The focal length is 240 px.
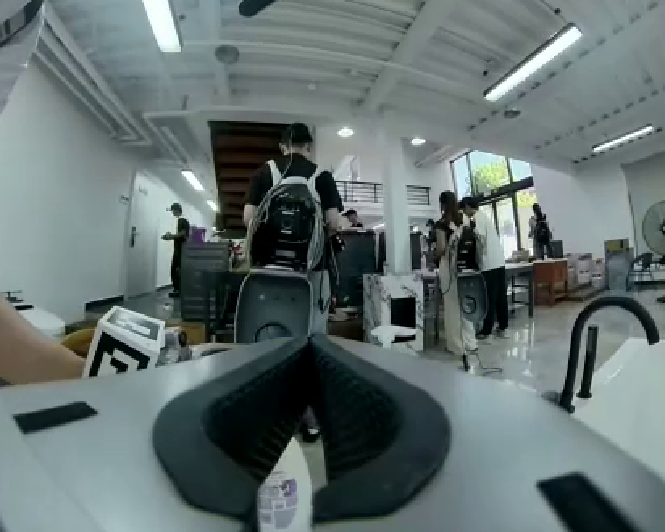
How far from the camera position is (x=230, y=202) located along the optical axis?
374.9cm

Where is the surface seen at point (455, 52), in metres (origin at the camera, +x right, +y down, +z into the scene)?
(1.293, -2.018, 1.709)

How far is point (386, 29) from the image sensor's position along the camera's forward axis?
1493 millimetres

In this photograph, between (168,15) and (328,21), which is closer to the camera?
(168,15)

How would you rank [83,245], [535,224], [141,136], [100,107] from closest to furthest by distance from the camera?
[100,107] < [83,245] < [141,136] < [535,224]

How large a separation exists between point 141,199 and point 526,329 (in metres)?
5.863

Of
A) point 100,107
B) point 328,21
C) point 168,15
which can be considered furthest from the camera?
point 100,107

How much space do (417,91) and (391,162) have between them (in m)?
0.938

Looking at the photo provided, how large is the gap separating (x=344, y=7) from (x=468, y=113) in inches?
94.98

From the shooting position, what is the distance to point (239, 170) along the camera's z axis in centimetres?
331.5

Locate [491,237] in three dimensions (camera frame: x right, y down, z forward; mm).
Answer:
(1709, -242, 2404)

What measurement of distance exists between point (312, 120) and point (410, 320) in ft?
8.246

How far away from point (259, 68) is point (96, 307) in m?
3.447

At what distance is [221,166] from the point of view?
128.03 inches

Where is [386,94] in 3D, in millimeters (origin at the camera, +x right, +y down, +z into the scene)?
(630, -1827, 2210)

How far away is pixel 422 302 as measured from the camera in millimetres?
2389

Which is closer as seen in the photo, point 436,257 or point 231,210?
point 436,257

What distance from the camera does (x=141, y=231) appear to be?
11.002ft

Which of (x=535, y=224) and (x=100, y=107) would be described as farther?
(x=535, y=224)

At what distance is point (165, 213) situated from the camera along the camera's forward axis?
408.9 centimetres

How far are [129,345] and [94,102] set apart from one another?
3186 millimetres

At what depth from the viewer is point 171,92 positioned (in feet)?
6.309

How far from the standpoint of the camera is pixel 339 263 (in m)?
2.889
